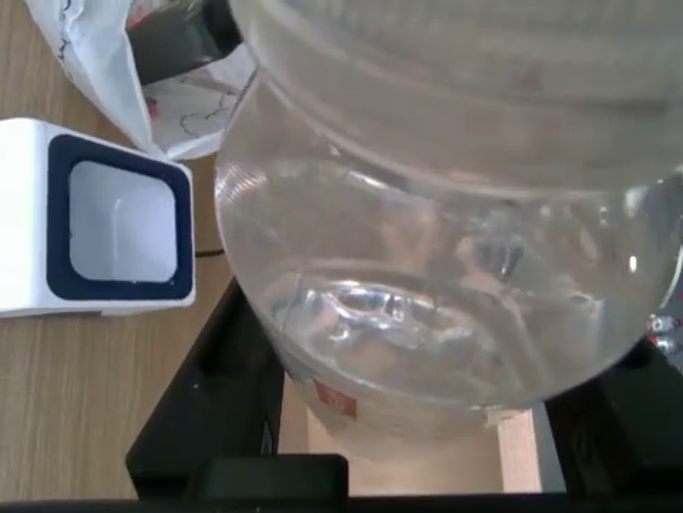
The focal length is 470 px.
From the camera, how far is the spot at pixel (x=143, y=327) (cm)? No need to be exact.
Close to 35 cm.
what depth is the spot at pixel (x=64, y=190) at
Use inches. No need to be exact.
9 in, roughly.
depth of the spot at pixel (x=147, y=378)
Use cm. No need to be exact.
35 cm.
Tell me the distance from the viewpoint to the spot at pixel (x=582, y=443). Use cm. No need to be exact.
It's roughly 8 cm from the lens.
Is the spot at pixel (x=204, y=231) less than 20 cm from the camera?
no
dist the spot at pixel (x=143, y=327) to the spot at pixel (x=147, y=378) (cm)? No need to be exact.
The distance is about 4 cm.
